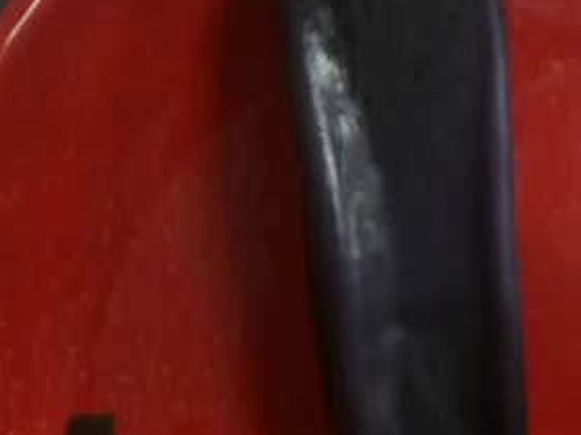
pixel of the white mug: no white mug in this image
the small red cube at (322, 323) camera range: not in this picture
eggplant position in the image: (406, 245)
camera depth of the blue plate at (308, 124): not in frame
